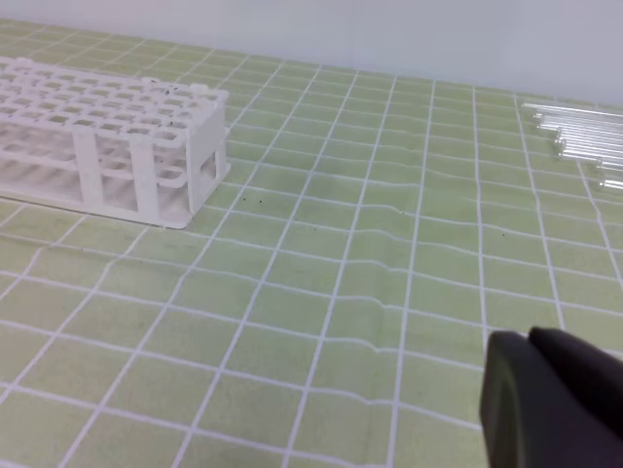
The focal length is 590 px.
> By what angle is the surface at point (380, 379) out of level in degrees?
0°
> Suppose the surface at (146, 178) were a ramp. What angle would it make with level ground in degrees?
89°
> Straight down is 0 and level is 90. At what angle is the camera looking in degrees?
57°
